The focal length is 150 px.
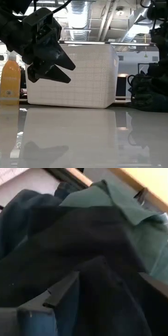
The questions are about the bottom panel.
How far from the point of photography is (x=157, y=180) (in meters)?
0.333

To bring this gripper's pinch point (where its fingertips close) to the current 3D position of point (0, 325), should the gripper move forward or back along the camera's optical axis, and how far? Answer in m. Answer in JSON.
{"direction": "back", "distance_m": 0.073}

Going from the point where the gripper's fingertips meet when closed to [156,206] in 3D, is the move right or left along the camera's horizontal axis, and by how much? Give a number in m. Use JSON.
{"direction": "right", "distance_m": 0.151}

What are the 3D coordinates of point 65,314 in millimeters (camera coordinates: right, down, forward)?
(-9, 30, 73)

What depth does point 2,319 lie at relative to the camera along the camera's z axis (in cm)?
3.5

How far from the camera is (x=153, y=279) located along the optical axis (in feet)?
0.285

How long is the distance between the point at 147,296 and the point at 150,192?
1.015ft

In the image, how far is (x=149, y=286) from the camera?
0.082 m

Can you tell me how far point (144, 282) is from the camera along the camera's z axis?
8.8cm

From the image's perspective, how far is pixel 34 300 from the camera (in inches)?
2.59

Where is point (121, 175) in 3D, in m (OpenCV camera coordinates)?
(0.085, -0.170, 0.330)

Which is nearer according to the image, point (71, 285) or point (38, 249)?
point (71, 285)

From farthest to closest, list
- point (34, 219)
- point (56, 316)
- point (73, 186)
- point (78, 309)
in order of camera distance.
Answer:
1. point (73, 186)
2. point (34, 219)
3. point (78, 309)
4. point (56, 316)

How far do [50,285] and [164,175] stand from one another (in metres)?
0.370

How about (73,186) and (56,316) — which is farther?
(73,186)

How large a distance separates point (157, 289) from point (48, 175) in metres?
0.312

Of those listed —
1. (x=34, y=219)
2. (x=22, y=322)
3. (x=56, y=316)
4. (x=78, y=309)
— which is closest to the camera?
(x=22, y=322)

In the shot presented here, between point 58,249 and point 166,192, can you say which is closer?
point 58,249

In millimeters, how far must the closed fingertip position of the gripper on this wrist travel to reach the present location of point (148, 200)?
297

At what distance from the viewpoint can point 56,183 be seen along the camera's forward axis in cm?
30.9

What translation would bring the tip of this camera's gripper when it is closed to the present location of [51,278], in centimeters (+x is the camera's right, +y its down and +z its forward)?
(-4.0, 0.1, 0.6)

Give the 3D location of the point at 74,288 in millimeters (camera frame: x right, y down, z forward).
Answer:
(-5, 21, 89)

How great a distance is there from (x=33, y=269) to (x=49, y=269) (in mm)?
12

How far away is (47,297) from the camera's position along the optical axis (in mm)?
69

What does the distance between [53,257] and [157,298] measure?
81 mm

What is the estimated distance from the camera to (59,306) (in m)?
0.065
